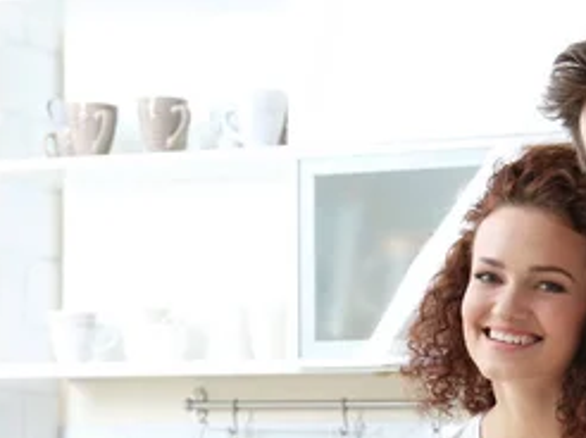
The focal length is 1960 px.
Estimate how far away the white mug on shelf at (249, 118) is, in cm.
402.3
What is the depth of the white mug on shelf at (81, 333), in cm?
414.8
